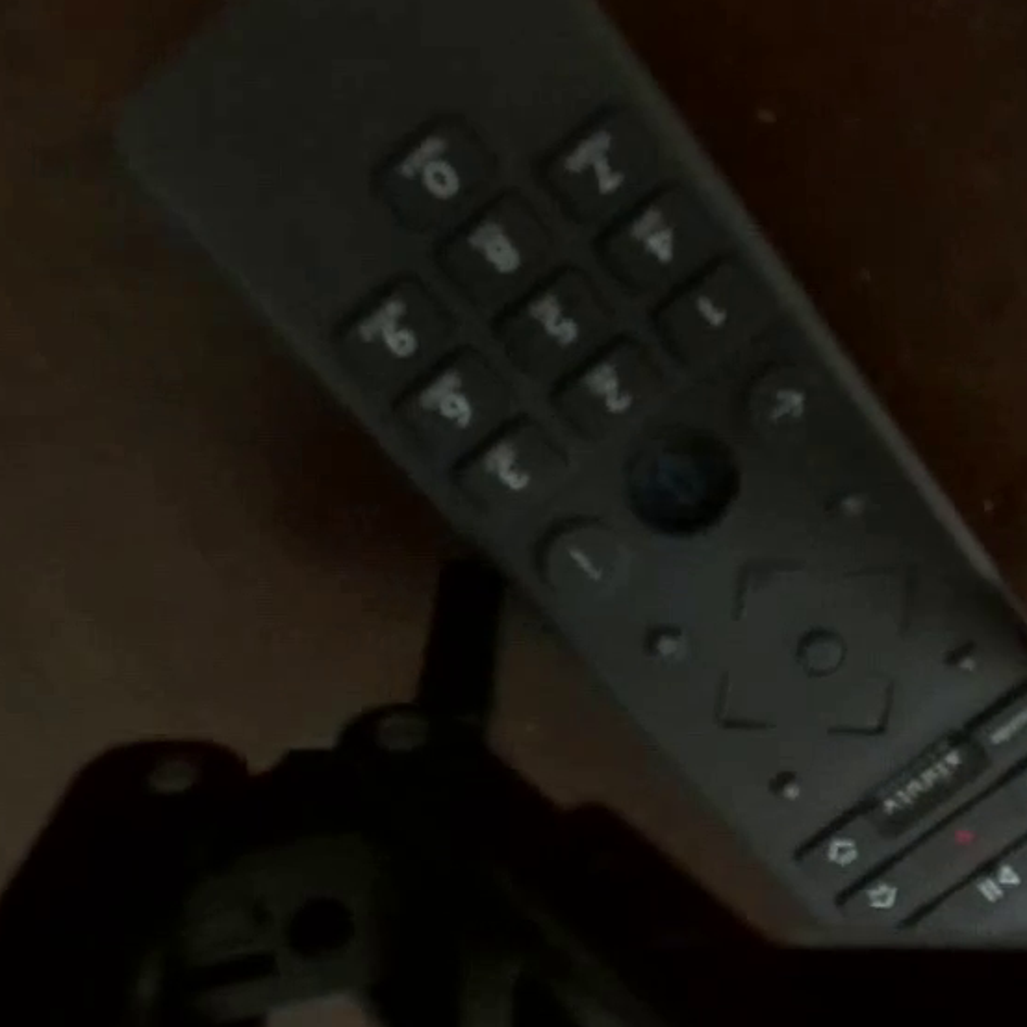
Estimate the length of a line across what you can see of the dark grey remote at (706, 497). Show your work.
Actual span ≈ 4.2 cm
Edges: (548, 616), (861, 381)
Span in the image = √((861 - 548)² + (616 - 381)²) = 391 px
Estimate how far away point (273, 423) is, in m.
0.163
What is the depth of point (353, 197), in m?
0.131
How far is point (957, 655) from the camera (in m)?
0.153
